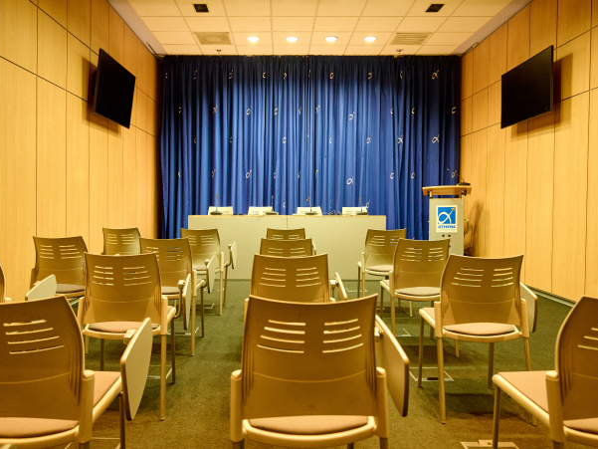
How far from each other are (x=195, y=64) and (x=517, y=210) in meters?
6.54

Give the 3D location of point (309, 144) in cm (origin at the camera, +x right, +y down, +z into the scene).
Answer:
(23, -162, 806)

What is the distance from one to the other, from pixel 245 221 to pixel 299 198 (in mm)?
2162

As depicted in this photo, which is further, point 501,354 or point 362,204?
point 362,204

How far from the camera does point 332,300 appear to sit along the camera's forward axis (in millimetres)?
2683

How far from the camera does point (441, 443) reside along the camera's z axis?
1.94 m

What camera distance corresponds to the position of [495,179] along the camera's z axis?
6587 mm

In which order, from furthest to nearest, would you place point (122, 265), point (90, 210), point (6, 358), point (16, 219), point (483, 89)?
point (483, 89) → point (90, 210) → point (16, 219) → point (122, 265) → point (6, 358)

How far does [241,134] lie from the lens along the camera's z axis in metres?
8.09

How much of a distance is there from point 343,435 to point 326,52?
7.65 meters

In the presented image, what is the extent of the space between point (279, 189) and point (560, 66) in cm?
505

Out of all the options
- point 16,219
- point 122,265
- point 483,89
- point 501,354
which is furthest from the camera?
point 483,89

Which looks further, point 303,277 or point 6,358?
point 303,277

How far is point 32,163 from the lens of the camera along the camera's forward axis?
4.23m

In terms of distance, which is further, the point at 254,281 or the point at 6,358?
the point at 254,281

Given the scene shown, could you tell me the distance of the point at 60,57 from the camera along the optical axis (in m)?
4.69

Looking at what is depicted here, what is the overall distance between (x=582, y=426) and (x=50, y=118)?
530 cm

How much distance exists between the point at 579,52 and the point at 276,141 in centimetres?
515

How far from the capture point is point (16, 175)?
3.99 m

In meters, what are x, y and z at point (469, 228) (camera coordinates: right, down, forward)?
(3.24, 0.08, 7.49)

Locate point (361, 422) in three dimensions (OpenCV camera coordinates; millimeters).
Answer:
(209, 658, 1310)

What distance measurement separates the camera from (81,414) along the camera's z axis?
1259mm

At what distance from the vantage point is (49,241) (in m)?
3.24
